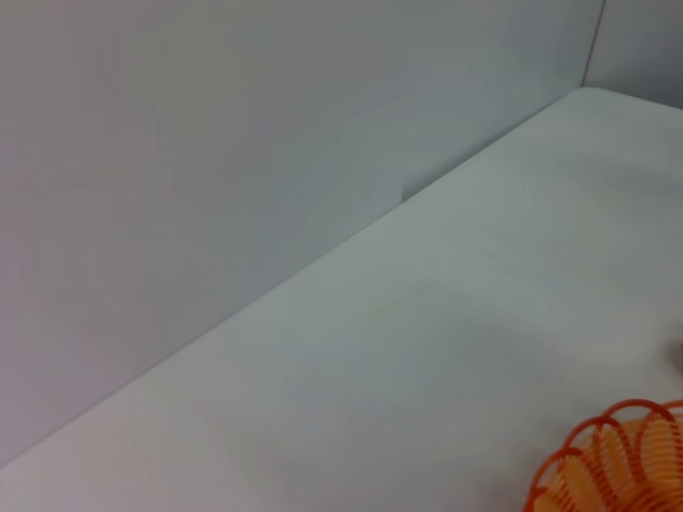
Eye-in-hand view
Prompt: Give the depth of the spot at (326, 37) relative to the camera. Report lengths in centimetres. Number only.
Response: 42

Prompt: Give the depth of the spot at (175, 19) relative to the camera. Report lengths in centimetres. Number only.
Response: 33

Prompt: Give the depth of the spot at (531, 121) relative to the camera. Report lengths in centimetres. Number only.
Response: 73

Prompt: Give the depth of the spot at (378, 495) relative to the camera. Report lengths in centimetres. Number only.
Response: 34

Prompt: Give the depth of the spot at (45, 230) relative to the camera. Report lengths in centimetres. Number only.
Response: 32

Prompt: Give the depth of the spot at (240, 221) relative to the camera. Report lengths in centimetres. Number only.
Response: 42

